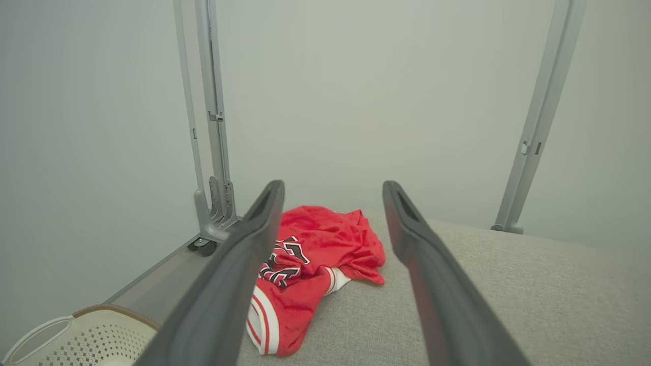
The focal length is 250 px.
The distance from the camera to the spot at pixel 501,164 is 70.2 cm.
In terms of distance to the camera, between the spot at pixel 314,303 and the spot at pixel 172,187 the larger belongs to the spot at pixel 172,187.
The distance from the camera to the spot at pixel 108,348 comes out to 53.4 cm.
